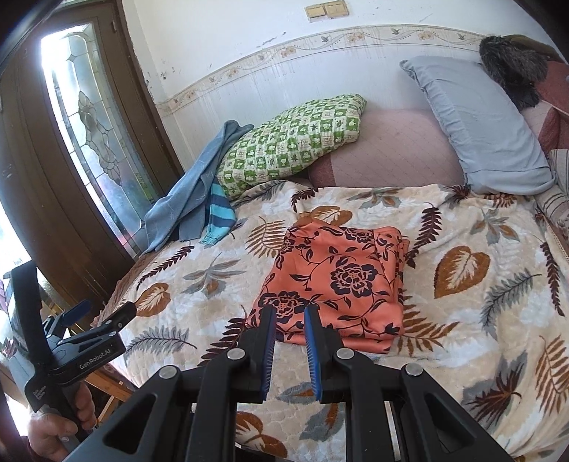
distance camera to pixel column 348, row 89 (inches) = 30.9
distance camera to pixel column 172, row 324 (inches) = 16.1
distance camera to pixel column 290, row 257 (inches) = 16.2
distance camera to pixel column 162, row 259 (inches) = 25.2
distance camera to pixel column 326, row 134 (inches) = 24.4
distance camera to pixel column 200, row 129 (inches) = 45.6
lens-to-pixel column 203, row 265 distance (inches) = 21.8
